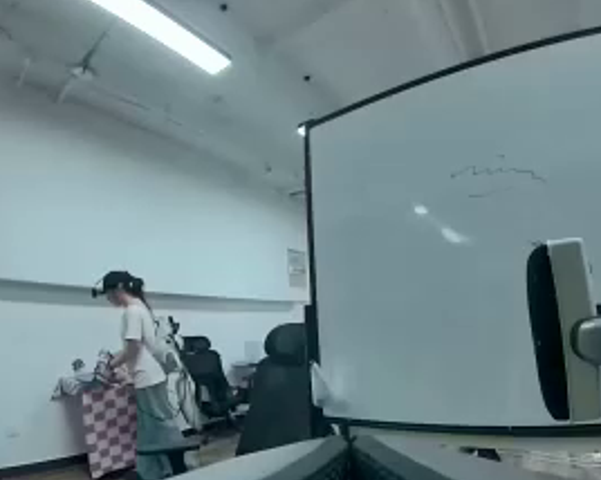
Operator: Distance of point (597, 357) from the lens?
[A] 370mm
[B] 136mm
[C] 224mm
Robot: [B]
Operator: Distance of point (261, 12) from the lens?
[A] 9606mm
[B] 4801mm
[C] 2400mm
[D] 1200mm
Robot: [C]
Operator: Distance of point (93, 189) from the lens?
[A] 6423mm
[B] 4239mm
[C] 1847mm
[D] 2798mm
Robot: [D]
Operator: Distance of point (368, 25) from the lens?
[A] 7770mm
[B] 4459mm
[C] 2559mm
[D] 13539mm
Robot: [C]
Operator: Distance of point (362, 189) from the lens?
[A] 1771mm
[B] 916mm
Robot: [B]
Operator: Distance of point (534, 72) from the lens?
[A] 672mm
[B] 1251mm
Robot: [A]
